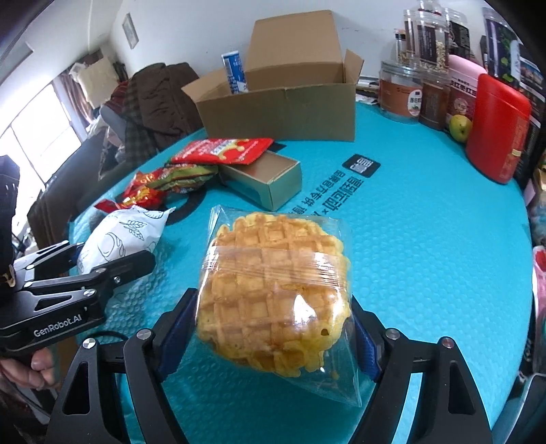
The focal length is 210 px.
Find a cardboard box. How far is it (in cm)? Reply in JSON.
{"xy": [272, 179], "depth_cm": 17.6}
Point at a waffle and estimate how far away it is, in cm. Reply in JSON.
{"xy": [273, 301], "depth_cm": 8.5}
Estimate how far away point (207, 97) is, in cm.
28.6
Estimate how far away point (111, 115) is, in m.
0.55
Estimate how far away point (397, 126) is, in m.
0.28
